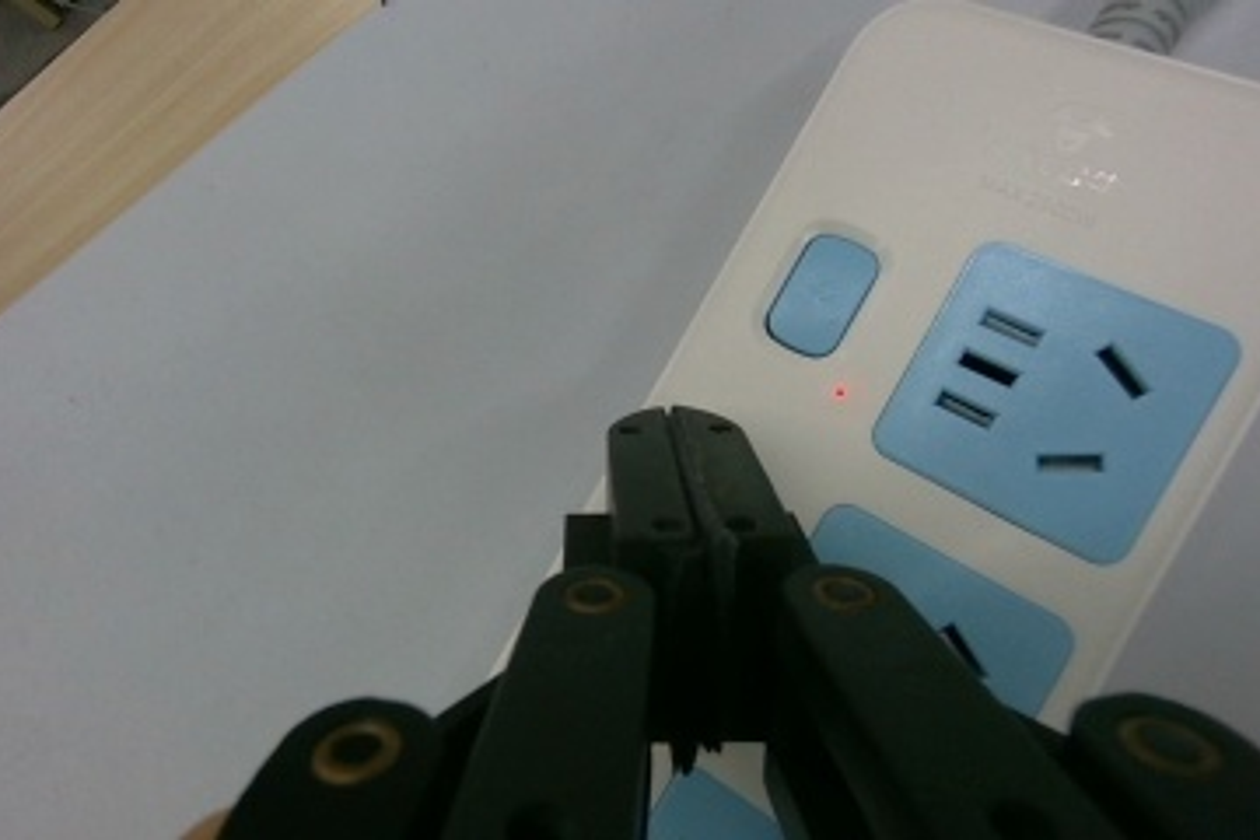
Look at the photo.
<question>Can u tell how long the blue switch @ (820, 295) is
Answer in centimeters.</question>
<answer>1.9 centimeters</answer>
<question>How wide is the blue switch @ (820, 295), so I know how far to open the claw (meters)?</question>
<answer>0.011 meters</answer>
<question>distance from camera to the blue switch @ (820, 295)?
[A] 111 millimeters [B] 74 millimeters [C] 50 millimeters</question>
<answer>[A]</answer>
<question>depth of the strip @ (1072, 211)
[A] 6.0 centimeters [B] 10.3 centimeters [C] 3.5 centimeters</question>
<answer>[B]</answer>
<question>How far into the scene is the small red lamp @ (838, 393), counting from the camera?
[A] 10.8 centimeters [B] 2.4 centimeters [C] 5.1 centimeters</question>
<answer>[A]</answer>
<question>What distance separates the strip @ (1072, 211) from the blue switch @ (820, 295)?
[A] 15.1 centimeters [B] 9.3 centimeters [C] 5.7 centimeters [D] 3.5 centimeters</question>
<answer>[D]</answer>
